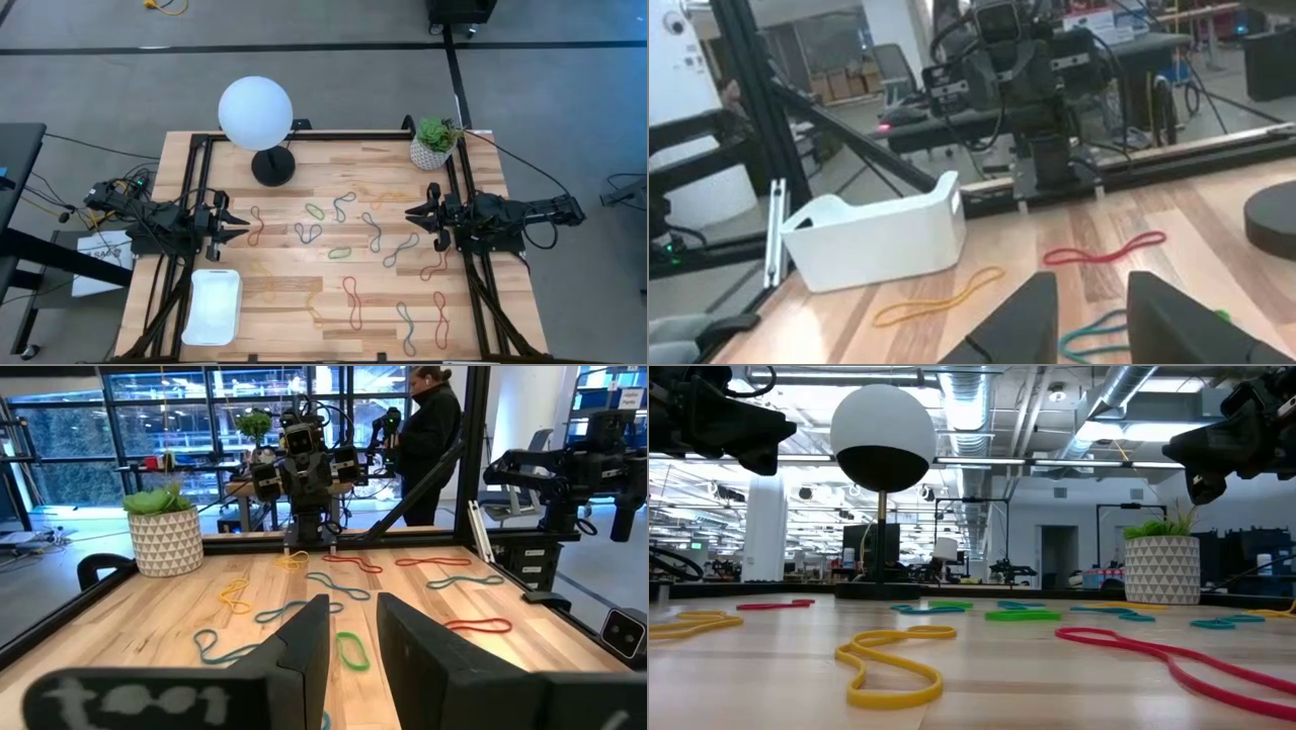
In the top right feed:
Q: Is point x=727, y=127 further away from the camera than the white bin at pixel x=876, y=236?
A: Yep
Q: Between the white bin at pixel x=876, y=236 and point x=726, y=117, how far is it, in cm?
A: 36.6
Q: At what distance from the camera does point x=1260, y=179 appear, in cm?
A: 66.5
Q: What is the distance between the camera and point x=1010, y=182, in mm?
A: 829
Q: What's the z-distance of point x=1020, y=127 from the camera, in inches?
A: 29.1
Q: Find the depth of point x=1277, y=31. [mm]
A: 4458
